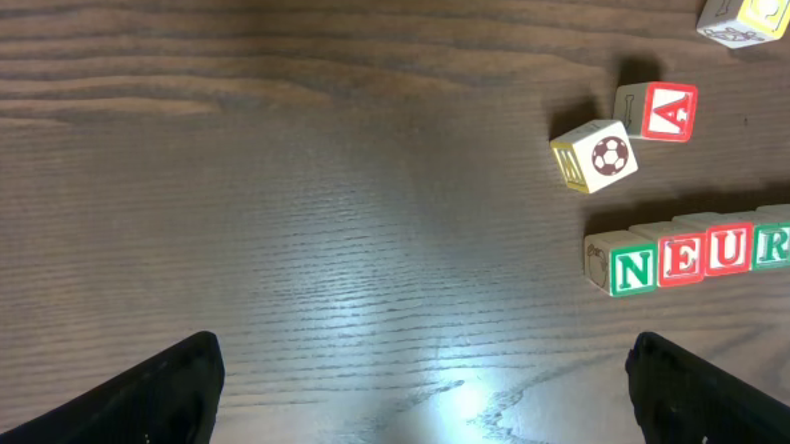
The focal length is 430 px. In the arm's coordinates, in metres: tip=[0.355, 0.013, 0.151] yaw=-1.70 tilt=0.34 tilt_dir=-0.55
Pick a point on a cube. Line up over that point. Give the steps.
Cube: pixel (752, 3)
Where the gripper would land: (380, 223)
Offset right in the image ~ 0.195 m
Offset up in the image ~ 0.121 m
Image right, in the arm's axes = (cos(yaw), sin(yaw)) = (cos(-1.70), sin(-1.70)) = (-0.129, -0.992)
Image up, in the arm's axes = (-sin(yaw), cos(yaw)) = (0.992, -0.129)
Move = offset right * image right + offset up * image up = 0.195 * (-0.129, -0.992) + 0.121 * (0.992, -0.129) = (0.095, -0.209) m
Goal = tip + move = (0.355, 0.013) + (0.095, -0.209) = (0.450, -0.196) m
Length of the move = sqrt(0.095**2 + (-0.209)**2) = 0.230 m
Lined up to begin with (within 0.02 m)? 0.230 >= 0.02, so no
